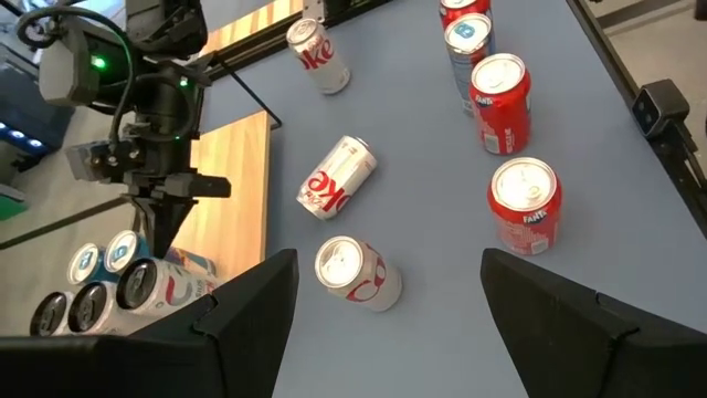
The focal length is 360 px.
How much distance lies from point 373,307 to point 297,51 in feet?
1.369

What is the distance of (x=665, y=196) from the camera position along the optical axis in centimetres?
37.0

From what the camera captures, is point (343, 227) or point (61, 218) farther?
point (61, 218)

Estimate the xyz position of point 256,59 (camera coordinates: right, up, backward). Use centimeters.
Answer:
(-22.0, 31.4, -78.3)

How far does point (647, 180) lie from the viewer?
0.383 m

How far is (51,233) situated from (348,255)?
2.770 m

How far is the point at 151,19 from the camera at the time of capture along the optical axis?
354mm

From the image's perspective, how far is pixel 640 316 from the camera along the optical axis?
0.208 ft

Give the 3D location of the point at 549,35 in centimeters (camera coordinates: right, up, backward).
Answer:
(27.8, 23.9, -51.0)

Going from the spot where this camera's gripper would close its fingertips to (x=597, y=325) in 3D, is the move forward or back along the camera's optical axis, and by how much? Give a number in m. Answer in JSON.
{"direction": "back", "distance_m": 0.048}

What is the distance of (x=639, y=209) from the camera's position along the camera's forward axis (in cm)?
37.5

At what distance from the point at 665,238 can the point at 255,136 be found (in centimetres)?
57.1

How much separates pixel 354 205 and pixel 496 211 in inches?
9.07

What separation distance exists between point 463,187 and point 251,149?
0.355 m

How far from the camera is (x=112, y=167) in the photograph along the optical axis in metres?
0.333

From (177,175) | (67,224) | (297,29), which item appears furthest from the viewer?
(67,224)

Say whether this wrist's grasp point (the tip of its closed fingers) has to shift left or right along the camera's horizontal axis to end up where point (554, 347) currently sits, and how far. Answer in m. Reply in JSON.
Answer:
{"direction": "right", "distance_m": 0.030}

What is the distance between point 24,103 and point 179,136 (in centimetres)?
337.7

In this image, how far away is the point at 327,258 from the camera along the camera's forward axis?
360mm

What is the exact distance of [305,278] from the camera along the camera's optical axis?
19.65 inches

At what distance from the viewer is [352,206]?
1.713ft

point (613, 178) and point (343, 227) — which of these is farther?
point (343, 227)

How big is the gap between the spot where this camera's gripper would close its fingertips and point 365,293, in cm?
27.4

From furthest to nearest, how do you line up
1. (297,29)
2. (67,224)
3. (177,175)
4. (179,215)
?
(67,224)
(297,29)
(179,215)
(177,175)

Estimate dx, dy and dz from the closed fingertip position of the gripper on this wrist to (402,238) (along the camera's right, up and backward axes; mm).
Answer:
(50, -28, -360)

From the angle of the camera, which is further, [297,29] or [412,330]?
[297,29]

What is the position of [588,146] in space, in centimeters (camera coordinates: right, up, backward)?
(27.7, 6.7, -42.4)
